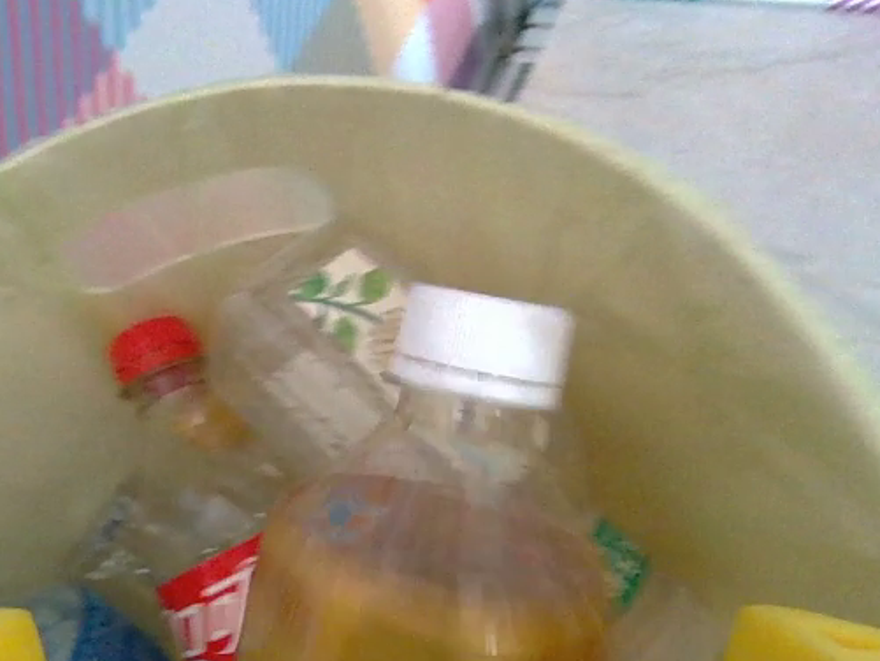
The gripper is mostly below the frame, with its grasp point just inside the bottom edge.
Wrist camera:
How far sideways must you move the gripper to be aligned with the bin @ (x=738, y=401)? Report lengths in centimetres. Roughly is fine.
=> 7 centimetres right
